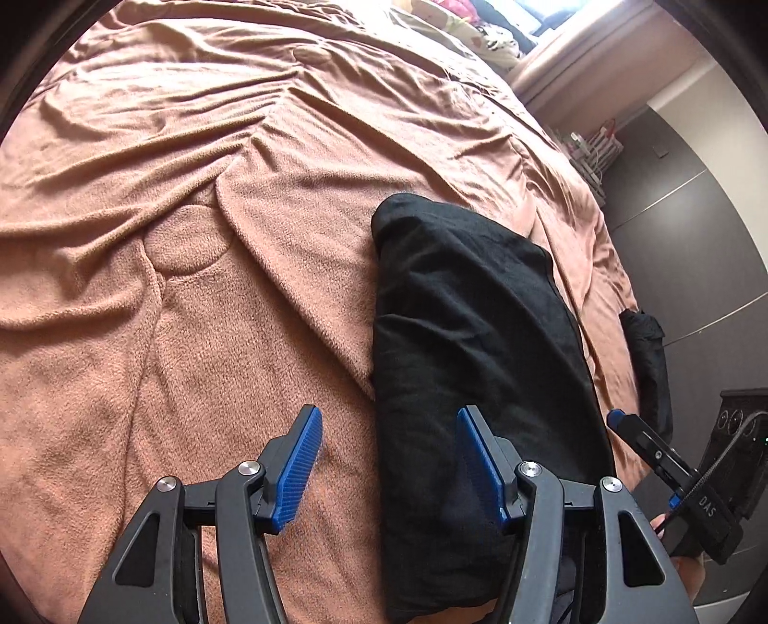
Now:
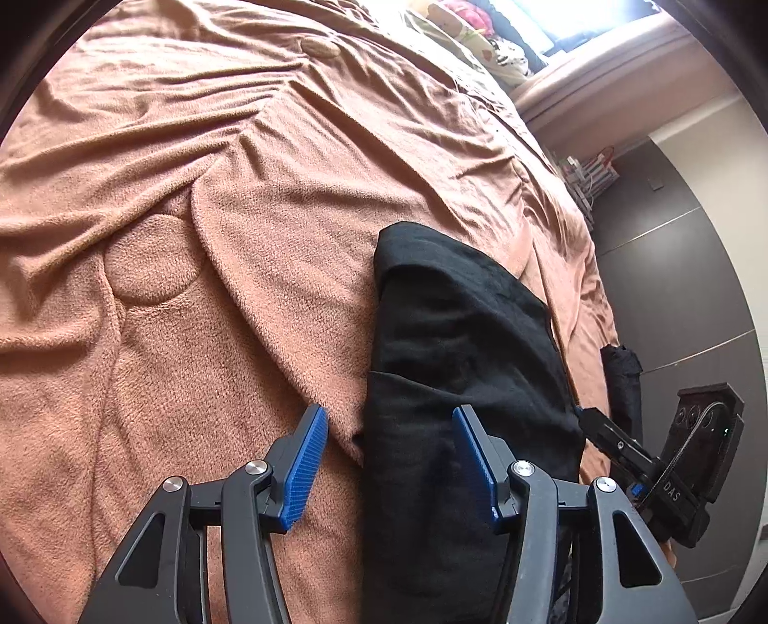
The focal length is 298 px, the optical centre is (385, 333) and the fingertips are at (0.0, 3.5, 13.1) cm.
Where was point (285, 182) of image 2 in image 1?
[296, 171]
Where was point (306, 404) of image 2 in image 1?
[325, 347]
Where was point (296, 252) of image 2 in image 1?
[311, 226]
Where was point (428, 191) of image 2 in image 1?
[428, 171]
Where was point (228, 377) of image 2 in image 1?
[257, 327]
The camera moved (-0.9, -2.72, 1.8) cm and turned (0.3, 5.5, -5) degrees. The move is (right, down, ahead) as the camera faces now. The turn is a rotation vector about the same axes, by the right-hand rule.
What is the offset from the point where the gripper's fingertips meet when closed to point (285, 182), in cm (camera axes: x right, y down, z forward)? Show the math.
In image 1: (296, 171)
Lens distortion: too large to triangulate
Estimated depth ≈ 16.0 cm
Right of the camera ≈ -6.2 cm
Down from the camera ≈ -9.4 cm
Offset = (right, down, depth) - fingertips = (-6.2, -9.4, 16.0) - (0.0, 3.5, 13.1) = (-6.2, -12.9, 2.9) cm
Would closing now pinch that exact spot? no
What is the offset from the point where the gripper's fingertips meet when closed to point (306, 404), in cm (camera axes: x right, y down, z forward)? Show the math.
In image 1: (325, 347)
Lens distortion: small
Corrected for the turn = (325, 347) rotated by (-0.3, -5.5, 5) degrees = (293, 342)
Parallax in y = 342 - 404 = -62 px
Pixels from centre = 342 - 333 = 9 px
Depth = (focal length * move down - pixels from centre * move ahead) / parallax = (298 * (-2.72) - 9 * 1.8) / (-62) = (-810.56 - 16.2) / (-62) = -826.76 / (-62) = 13.3 cm
Right of the camera ≈ -3.7 cm
Down from the camera ≈ 3.3 cm
Offset = (right, down, depth) - fingertips = (-3.7, 3.3, 13.3) - (0.0, 3.5, 13.1) = (-3.7, -0.2, 0.2) cm
Would closing now pinch that exact spot? maybe
